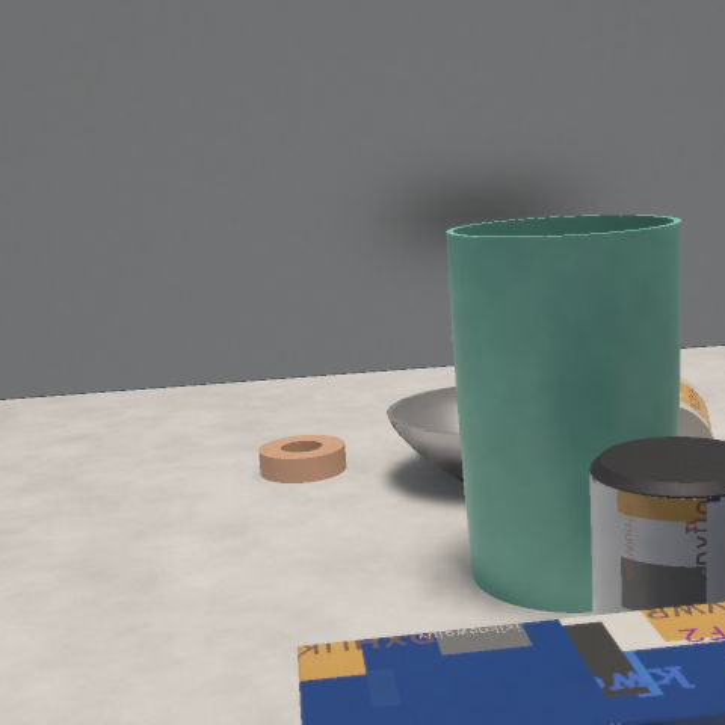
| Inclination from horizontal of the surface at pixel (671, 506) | 90° |
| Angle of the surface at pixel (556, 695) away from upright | 90° |
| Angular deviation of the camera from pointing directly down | 79° |
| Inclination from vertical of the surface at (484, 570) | 3° |
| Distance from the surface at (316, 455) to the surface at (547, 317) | 12.8 inches |
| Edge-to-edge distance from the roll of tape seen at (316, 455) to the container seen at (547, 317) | 7.6 inches |
